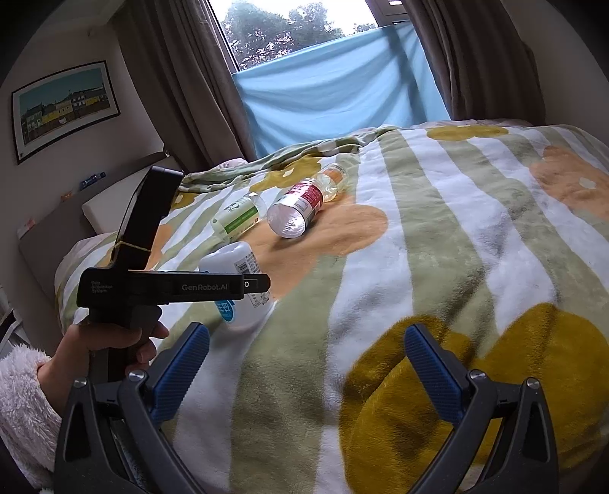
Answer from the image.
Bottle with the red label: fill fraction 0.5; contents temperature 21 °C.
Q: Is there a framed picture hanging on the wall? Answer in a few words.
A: Yes, on the left wall.
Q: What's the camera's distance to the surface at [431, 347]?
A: 87 mm.
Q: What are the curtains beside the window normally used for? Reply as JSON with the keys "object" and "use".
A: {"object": "curtains", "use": "covering a window to block light and give privacy"}
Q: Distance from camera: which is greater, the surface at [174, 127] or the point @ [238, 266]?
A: The surface at [174, 127].
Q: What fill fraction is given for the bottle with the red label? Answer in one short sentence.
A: The bottle with the red label has a given fill fraction of 0.5.
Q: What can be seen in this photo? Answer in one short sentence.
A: There is a bed with a patterned cover, some bottles, a hand holding a black gripper device, curtains, a window and a framed picture.
